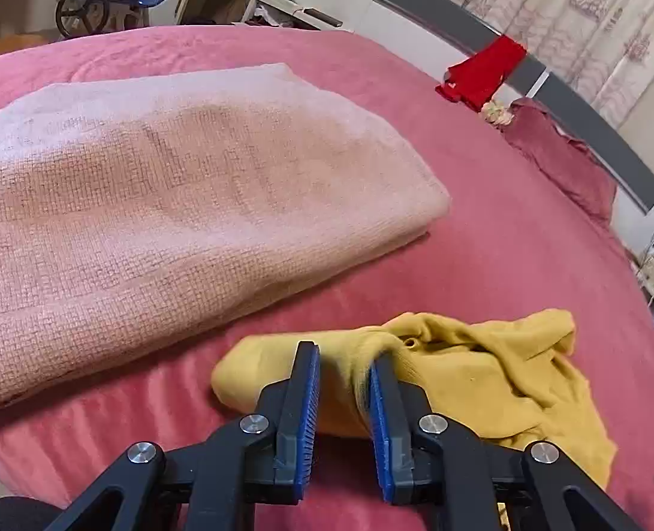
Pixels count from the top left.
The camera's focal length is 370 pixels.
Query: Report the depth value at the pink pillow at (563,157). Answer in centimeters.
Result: Approx. 140.4 cm
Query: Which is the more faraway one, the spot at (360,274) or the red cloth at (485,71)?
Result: The red cloth at (485,71)
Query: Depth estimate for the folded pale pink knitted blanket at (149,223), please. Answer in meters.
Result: Approx. 0.208 m
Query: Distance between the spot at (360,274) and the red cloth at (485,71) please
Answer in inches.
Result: Approx. 63.6 in
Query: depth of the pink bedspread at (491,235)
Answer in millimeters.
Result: Approx. 597 mm
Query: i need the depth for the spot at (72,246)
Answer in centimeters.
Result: Approx. 17.5 cm
